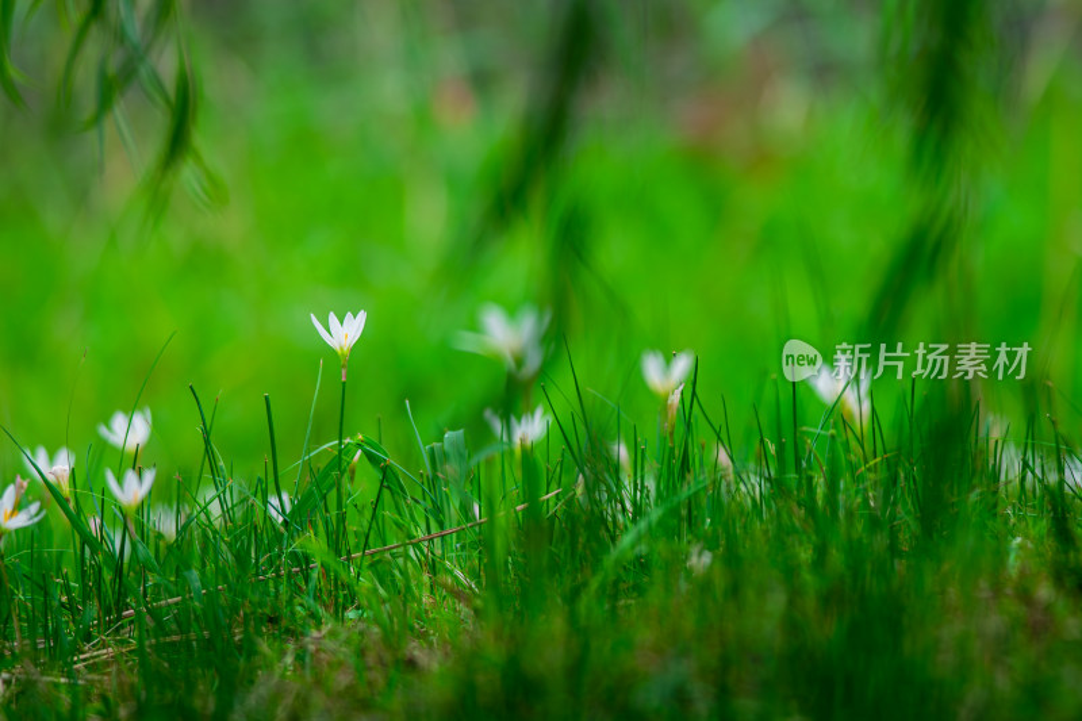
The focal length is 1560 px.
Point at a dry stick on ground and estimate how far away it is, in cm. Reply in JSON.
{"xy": [352, 557], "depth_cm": 104.3}
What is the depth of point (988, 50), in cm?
85.7
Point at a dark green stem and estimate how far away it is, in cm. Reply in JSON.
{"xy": [340, 467], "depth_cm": 105.8}
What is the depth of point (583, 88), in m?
0.868
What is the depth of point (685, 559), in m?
0.976
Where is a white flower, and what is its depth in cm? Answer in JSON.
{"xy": [510, 338], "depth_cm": 122.4}
